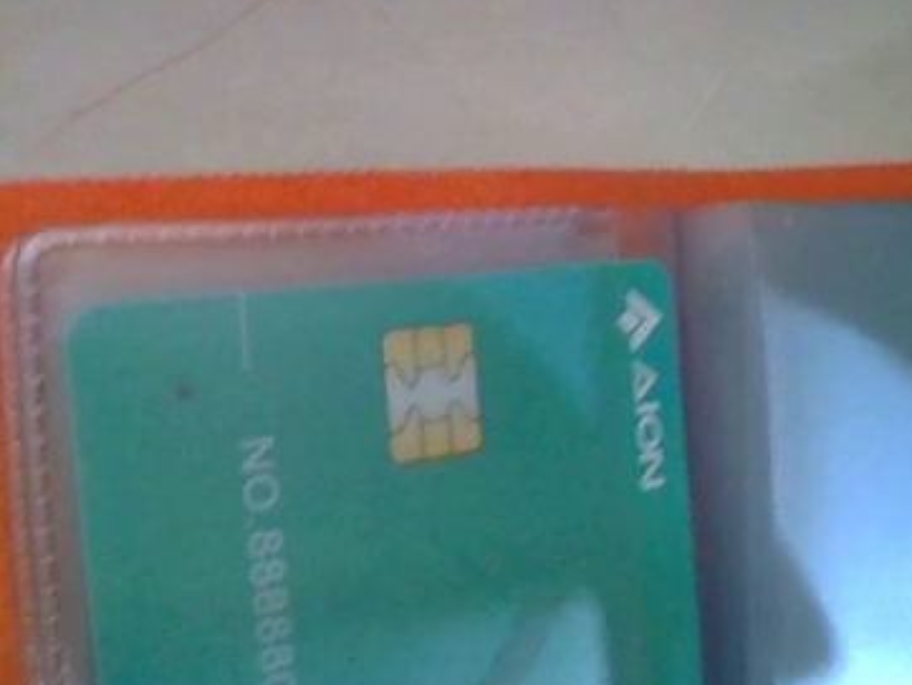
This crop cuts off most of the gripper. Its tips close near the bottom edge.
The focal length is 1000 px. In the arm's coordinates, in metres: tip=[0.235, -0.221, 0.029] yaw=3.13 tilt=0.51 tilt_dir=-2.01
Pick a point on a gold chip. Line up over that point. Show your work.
Gold chip: at (430, 393)
Where the gripper would land: (502, 681)
Gap right in the image ≈ -0.007 m
Gap up in the image ≈ 0.028 m
Image right, in the arm's axes = (cos(yaw), sin(yaw)) = (cos(3.13), sin(3.13)) = (-1.000, 0.012)
Image up, in the arm's axes = (-sin(yaw), cos(yaw)) = (-0.012, -1.000)
Move = gap right × image right + gap up × image up = -0.007 × (-1.000, 0.012) + 0.028 × (-0.012, -1.000) = (0.007, -0.028) m
New position = tip + move = (0.235, -0.221) + (0.007, -0.028) = (0.242, -0.249) m
Length of the move = √(0.007² + (-0.028)²) = 0.029 m
Lined up before moving (within 0.02 m)? 0.029 ≥ 0.02, so no
